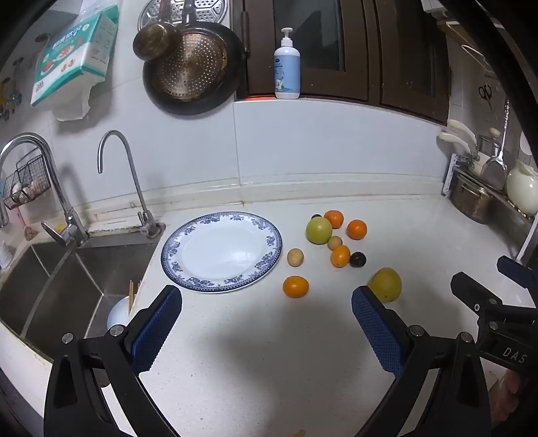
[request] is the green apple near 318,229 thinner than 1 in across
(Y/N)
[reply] N.
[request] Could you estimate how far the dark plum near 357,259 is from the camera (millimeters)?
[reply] It's about 308 mm away.
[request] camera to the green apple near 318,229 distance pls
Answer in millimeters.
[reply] Depth: 355 mm.
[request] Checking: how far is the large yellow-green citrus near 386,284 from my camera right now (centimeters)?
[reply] Somewhere near 23.7 cm.
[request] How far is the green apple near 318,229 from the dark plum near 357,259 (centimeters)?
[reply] It's about 8.6 cm.
